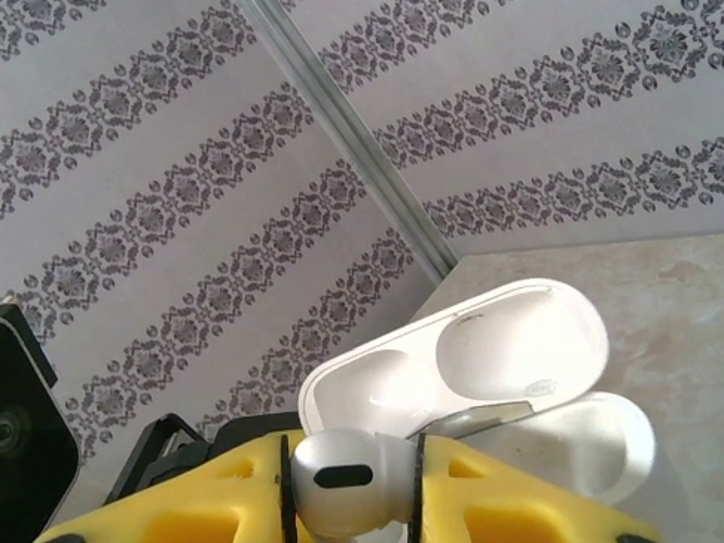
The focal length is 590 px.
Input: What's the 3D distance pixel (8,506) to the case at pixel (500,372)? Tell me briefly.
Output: Roughly 92 mm.
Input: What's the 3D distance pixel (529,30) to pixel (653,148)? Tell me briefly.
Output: Roughly 169 mm.
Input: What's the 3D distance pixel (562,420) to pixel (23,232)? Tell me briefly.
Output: Roughly 687 mm.
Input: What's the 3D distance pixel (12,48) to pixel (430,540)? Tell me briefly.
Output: Roughly 755 mm.
